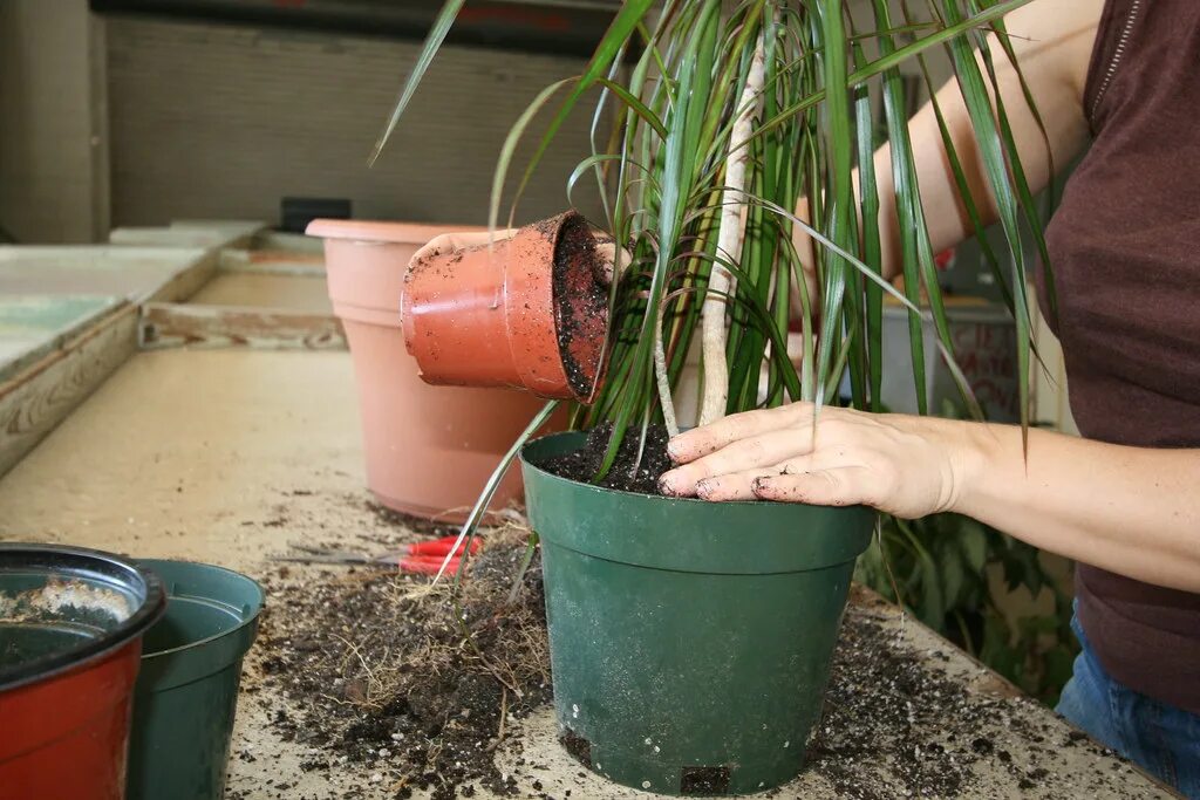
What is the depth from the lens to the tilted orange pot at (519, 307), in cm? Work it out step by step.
Opposite edges: (400, 307), (609, 307)
Physical span across the line of sight ≈ 15.9 cm
Span in the image = 609 − 400 = 209 px
Focal length ≈ 1010 px
Distance = focal length × physical span / span in the image = 1010 × 15.9 / 209 = 76.8 cm
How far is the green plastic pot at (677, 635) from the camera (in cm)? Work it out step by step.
Opposite edges: (528, 444), (795, 775)
Physical span across the line of sight ≈ 29.4 cm
Span in the image = √((795 − 528)² + (775 − 444)²) = 425 px
Distance = focal length × physical span / span in the image = 1010 × 29.4 / 425 = 69.9 cm
